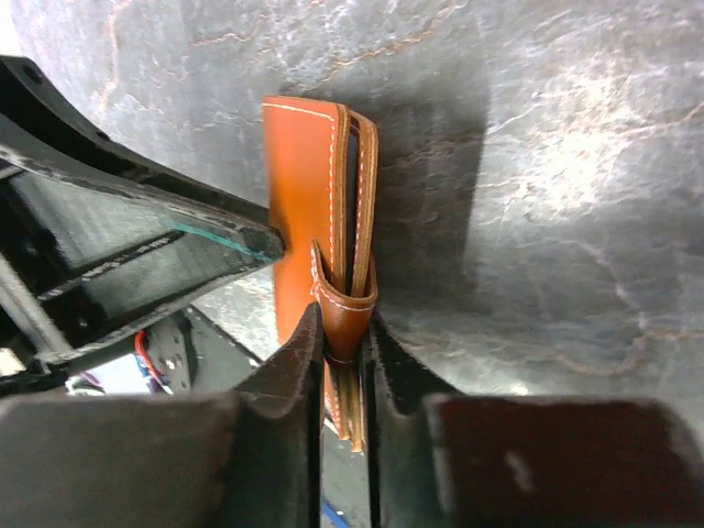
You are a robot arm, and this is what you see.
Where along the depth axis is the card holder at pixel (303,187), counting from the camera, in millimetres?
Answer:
Approximately 137 millimetres
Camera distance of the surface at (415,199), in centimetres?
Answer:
Approximately 13.3 centimetres
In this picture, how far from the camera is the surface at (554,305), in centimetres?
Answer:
Approximately 11.0 centimetres
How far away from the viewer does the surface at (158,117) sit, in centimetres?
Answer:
Approximately 24.5 centimetres
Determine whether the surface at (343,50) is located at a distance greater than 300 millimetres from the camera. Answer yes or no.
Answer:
No
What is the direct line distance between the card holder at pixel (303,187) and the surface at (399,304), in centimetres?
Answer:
Approximately 5.2 centimetres
